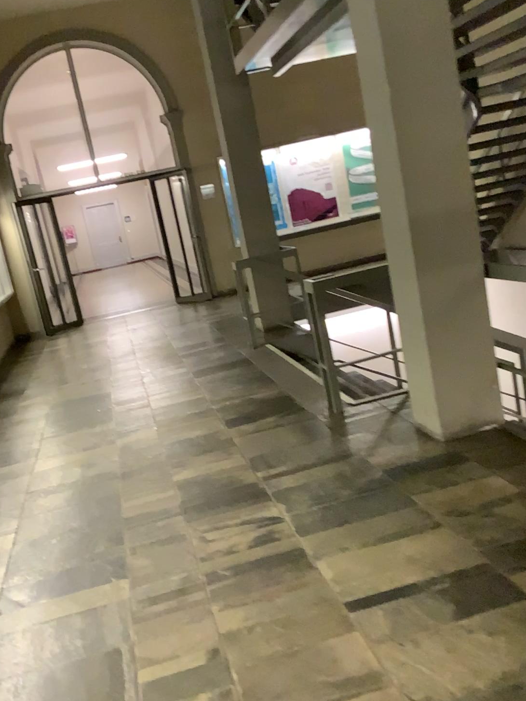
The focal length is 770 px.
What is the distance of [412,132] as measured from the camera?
3.91m

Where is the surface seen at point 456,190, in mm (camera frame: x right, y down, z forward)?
(977, -809, 3941)

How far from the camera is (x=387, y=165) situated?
4.00 metres

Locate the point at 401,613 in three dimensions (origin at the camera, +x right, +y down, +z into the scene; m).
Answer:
(0.48, 0.91, 2.65)

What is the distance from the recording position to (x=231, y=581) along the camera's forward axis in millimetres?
3109

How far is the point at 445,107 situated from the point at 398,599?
7.82ft

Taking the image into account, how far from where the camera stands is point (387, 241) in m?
4.10

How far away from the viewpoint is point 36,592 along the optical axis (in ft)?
10.9

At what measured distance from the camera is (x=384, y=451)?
4.21 meters

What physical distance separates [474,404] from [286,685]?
228cm

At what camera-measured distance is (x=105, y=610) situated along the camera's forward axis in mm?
3084

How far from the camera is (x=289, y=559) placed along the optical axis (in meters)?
3.21

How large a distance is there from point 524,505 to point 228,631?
4.58 ft

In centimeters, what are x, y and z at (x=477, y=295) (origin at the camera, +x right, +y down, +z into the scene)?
(114, -29, 414)

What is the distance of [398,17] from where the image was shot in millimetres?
3789

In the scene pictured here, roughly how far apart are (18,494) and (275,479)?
163 cm
